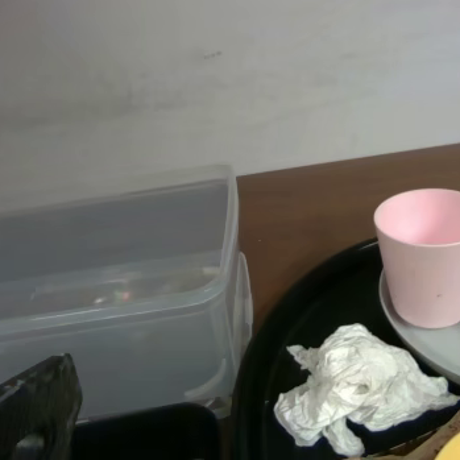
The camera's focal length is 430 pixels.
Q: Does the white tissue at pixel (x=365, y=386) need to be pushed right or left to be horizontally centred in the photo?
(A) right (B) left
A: B
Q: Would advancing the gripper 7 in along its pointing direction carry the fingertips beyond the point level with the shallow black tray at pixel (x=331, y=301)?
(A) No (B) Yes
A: A
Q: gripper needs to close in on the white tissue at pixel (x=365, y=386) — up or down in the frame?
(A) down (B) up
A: A
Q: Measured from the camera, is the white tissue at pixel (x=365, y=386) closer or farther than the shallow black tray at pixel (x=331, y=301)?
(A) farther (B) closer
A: B
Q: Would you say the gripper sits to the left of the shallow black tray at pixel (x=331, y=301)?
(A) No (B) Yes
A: B
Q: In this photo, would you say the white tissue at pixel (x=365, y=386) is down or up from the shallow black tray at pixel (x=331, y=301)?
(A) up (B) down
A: B
